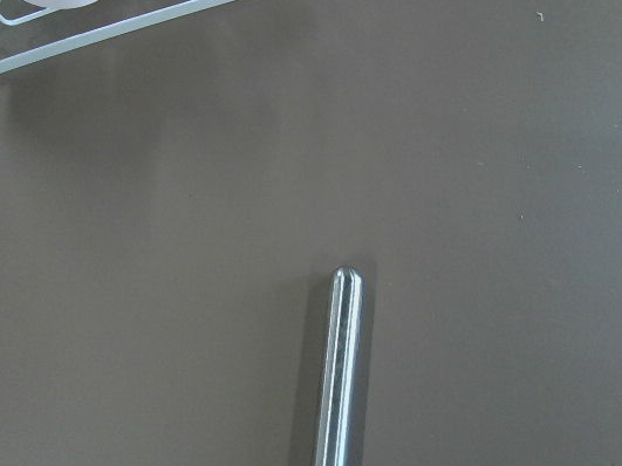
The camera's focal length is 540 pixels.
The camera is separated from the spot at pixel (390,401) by 38.6 cm.
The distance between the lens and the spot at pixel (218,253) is 39.2 cm.
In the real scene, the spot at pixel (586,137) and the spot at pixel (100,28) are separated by 36.6 cm, point to point.
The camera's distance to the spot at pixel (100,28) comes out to 39.6 cm.
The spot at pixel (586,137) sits 40.5 cm from the camera.
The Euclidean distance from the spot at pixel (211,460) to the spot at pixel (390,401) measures 13.2 cm.
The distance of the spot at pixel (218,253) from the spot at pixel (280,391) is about 10.8 cm.
